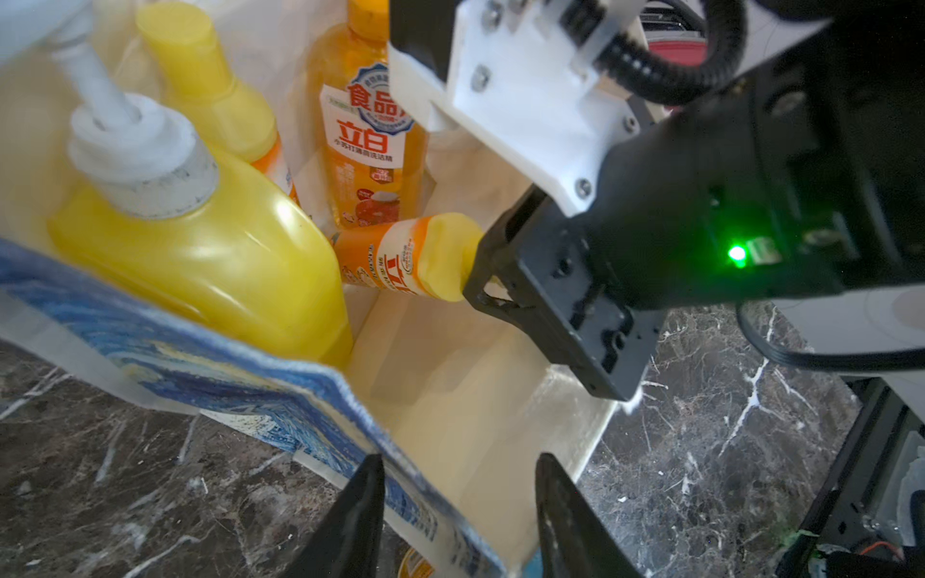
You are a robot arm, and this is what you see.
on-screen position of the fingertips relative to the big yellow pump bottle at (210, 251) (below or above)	Below
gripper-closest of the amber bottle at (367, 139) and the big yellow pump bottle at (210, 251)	The big yellow pump bottle
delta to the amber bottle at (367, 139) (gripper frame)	Left: 65 millimeters, up: 72 millimeters, forward: 189 millimeters
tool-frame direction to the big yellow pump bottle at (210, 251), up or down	Up
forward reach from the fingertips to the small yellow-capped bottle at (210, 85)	99 millimeters
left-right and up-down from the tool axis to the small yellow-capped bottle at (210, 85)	Left: 107 millimeters, up: 99 millimeters
